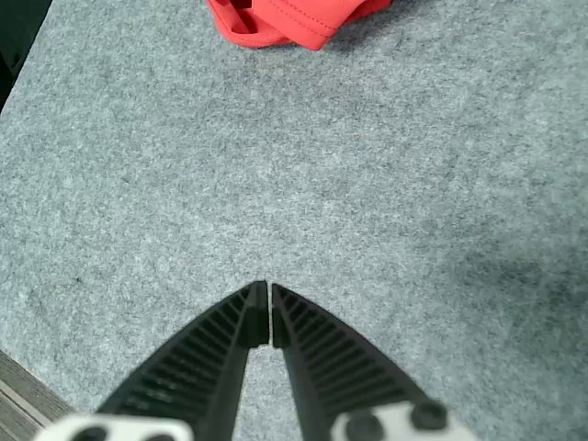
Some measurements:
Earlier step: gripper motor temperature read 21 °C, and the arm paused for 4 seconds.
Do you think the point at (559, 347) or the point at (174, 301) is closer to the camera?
The point at (559, 347)
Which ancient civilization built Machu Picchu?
Machu Picchu was built by the Inca.
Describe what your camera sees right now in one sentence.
A black two-fingered gripper points out over a grey felt-like surface, with a piece of red fabric partly visible at the top edge.
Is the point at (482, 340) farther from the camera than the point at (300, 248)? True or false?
False
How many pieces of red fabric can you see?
Just one
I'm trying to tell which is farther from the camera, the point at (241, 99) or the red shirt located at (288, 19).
The point at (241, 99)
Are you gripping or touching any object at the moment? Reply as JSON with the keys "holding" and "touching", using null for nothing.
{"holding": null, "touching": null}
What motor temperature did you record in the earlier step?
The gripper motor temperature was 21 °C.
